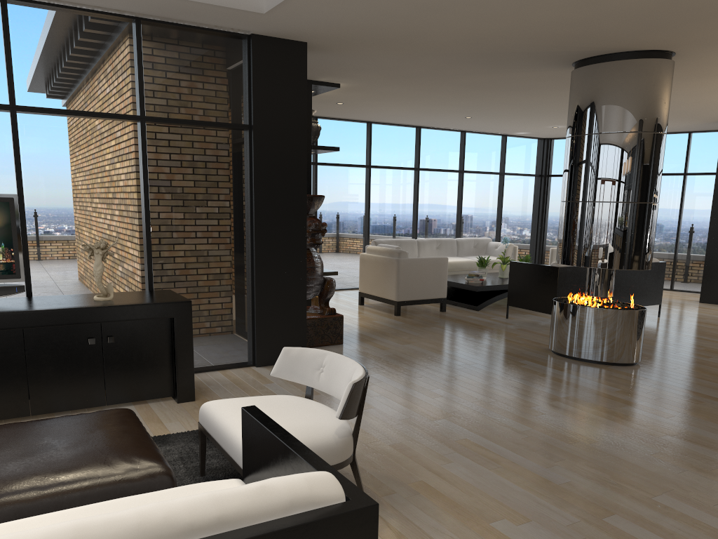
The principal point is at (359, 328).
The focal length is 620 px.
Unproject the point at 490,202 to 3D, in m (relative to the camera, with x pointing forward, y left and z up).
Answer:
(11.71, -2.49, 2.39)

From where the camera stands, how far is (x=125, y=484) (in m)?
2.27

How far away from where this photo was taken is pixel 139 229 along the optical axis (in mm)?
4846

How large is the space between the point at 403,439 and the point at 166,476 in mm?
1811

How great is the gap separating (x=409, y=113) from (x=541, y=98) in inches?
83.7

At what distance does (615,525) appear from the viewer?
9.39 ft

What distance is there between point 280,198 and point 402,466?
2.77 metres

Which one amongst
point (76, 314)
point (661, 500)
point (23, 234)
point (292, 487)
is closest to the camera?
point (292, 487)

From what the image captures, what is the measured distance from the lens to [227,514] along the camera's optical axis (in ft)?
4.33

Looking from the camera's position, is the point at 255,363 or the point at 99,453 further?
the point at 255,363

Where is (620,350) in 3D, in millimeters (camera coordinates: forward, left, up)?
(5691, -2401, -199)

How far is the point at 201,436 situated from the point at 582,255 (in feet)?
13.2

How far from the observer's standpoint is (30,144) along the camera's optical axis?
4375 millimetres

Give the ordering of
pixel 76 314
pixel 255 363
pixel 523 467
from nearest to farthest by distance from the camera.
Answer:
pixel 523 467 → pixel 76 314 → pixel 255 363

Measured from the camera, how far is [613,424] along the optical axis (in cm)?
420

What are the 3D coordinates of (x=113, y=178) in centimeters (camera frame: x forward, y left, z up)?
(469, 186, 114)

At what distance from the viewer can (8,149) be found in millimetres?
4313

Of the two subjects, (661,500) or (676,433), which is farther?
(676,433)

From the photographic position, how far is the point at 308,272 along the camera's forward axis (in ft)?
20.3

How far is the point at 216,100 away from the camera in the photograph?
16.3 feet

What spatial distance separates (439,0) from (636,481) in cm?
319

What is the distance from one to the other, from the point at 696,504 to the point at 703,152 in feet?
30.7

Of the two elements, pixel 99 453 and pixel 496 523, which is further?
pixel 496 523
